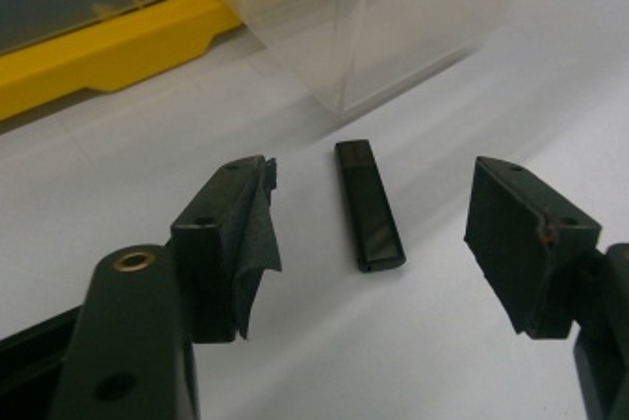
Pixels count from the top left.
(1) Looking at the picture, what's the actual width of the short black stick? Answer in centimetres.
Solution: 1.6 cm
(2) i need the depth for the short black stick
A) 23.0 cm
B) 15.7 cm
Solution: B)
